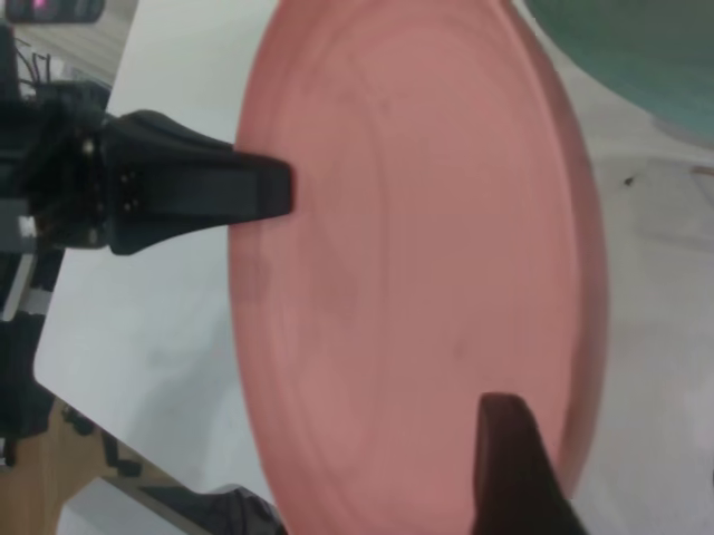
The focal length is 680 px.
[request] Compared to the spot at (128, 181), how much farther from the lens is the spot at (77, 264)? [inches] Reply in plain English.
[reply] The spot at (77, 264) sits 21.1 in further back.
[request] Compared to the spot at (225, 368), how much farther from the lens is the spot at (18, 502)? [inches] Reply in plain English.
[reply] The spot at (18, 502) sits 60.8 in further back.
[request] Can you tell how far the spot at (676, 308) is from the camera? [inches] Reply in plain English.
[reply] That's 12.3 in.
